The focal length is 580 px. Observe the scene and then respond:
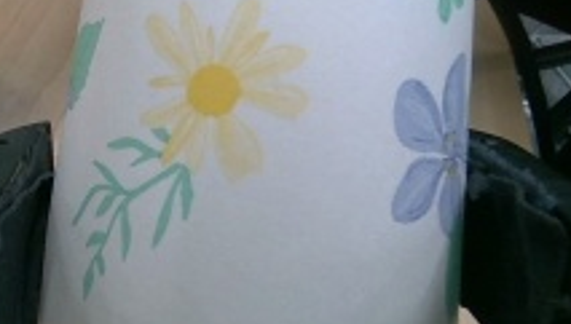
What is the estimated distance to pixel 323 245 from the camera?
0.06 meters

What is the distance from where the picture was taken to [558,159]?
1.424ft

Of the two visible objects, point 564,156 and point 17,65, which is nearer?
point 17,65

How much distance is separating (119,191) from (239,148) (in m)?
0.01

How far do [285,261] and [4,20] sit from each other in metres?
0.24

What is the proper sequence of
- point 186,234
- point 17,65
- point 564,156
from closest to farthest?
point 186,234, point 17,65, point 564,156

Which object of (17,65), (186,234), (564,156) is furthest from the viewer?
(564,156)

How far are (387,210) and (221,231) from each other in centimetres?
1.9

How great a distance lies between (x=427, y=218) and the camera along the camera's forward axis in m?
0.07

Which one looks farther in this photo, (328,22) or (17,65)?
(17,65)

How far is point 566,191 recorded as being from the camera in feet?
0.24

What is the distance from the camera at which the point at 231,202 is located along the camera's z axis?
6.1cm

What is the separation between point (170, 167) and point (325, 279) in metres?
0.02

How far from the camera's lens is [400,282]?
68 mm

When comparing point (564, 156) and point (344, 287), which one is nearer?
point (344, 287)

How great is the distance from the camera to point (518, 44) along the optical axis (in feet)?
1.29

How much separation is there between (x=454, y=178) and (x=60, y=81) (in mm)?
205

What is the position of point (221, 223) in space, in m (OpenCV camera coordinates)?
(-0.007, 0.006, 0.061)

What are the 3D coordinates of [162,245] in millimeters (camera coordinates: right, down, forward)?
(-13, 9, 61)

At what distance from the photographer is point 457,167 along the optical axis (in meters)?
0.07

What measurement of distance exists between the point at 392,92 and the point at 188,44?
0.02m

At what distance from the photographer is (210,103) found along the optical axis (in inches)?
2.43

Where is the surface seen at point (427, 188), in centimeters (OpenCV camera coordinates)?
(1.6, 0.3, 7.0)
